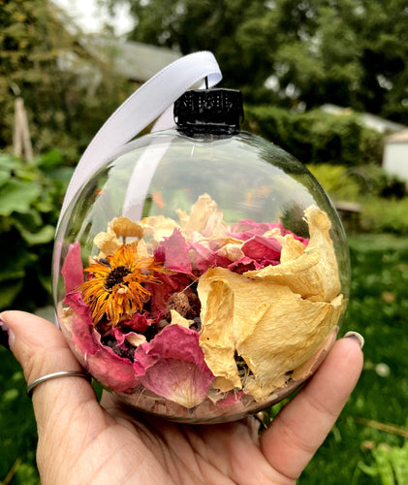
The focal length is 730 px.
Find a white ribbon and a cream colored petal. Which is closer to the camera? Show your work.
White ribbon: at (141, 113), depth ≈ 23.0 cm
Cream colored petal: at (260, 330), depth ≈ 18.1 cm
Compare the depths: 18.1 < 23.0
Closer to the camera: cream colored petal
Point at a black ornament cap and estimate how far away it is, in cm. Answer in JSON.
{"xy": [209, 112], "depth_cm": 20.9}
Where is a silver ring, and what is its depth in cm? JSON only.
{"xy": [56, 376], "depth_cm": 21.6}
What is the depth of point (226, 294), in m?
0.180
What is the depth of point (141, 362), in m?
0.181
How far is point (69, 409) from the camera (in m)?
0.210
